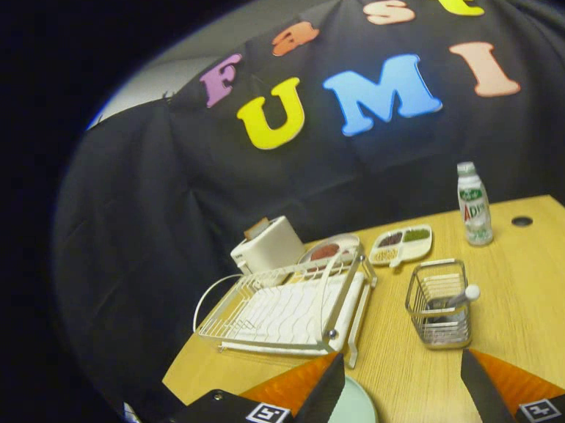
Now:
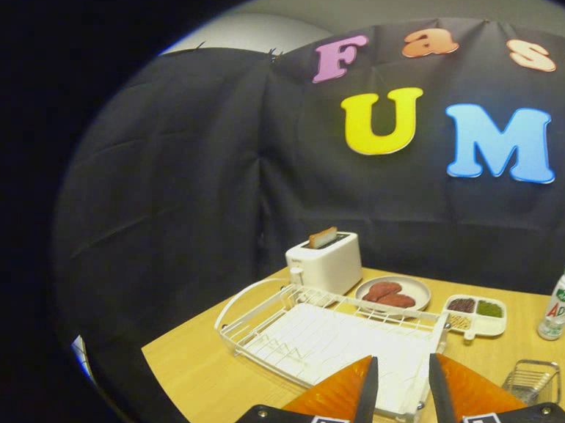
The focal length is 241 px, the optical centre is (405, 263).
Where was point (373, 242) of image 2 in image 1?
[307, 218]
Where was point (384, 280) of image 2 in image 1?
[322, 245]
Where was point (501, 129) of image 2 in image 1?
[376, 82]
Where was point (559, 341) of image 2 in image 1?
[493, 245]
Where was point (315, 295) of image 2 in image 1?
[265, 277]
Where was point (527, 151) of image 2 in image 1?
[407, 91]
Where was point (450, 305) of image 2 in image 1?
[379, 244]
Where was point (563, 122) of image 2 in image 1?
[434, 56]
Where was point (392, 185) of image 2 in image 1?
[301, 164]
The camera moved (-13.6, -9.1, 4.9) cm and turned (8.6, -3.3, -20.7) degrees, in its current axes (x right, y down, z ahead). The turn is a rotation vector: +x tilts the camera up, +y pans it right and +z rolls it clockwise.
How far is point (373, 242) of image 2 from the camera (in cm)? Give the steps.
Same point in image 1: (307, 218)
Lens distortion: too large to triangulate
Depth ≈ 85.6 cm
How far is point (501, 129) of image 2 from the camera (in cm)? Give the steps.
Same point in image 1: (376, 82)
Lens distortion: too large to triangulate
Depth ≈ 59.4 cm
